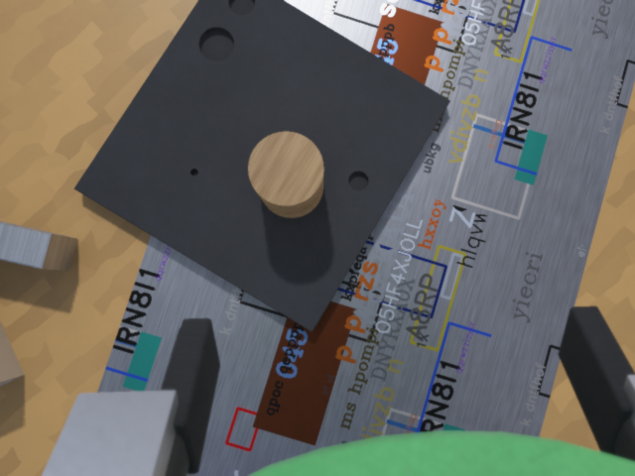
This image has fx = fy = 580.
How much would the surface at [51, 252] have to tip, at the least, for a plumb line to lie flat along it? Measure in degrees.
1
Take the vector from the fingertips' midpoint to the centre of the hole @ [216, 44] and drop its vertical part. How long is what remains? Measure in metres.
0.165
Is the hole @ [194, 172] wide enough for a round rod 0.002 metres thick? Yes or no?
Yes
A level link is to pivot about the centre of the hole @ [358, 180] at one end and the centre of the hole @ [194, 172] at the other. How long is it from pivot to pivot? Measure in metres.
0.091
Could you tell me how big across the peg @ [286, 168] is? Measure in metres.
0.036
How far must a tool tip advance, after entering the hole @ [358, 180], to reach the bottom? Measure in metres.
0.004
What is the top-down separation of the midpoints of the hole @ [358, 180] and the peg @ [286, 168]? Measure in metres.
0.038
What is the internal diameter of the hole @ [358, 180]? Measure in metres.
0.011
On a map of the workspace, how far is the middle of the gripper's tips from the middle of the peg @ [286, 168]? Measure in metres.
0.073
